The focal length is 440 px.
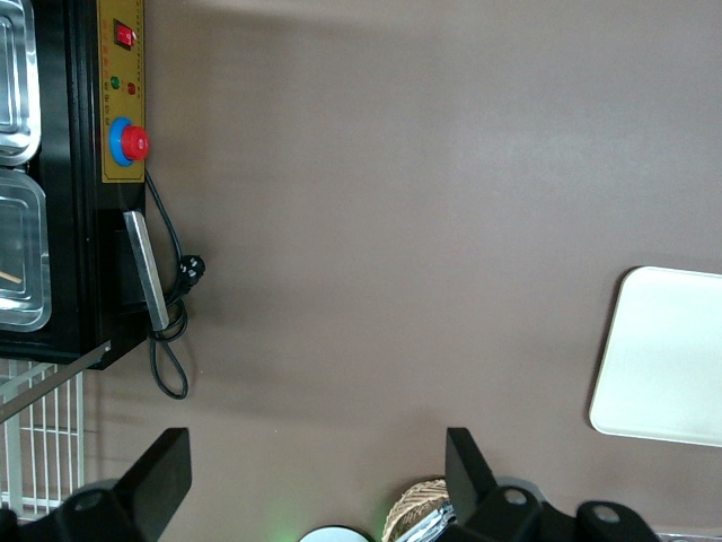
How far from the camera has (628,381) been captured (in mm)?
626

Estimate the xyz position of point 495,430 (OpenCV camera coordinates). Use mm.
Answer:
(197, 230, 653)

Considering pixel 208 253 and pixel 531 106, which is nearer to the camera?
pixel 531 106

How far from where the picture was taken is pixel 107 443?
67.9cm

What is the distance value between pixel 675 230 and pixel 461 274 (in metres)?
0.29

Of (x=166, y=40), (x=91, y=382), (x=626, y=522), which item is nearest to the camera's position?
(x=626, y=522)

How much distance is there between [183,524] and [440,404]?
1.561ft

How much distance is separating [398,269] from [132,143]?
35.9cm

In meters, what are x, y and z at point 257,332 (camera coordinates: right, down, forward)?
(-0.154, 0.080, 0.632)

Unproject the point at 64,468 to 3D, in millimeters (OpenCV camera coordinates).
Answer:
(-473, 302, 687)

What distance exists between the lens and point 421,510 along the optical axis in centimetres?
65.5

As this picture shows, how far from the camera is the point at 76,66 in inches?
16.86

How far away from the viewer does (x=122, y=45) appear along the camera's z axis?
1.592 feet

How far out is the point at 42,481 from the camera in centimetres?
69.5

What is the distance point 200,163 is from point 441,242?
339mm

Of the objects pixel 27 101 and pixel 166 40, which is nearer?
pixel 27 101

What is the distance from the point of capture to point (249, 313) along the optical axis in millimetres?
625

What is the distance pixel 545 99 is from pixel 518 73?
0.05m

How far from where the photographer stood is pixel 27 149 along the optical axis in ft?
1.42

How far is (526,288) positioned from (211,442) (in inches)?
20.58

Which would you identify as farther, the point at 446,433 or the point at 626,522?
the point at 446,433

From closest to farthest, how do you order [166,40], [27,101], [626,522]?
[626,522] → [27,101] → [166,40]

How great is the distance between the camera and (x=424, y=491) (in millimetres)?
648
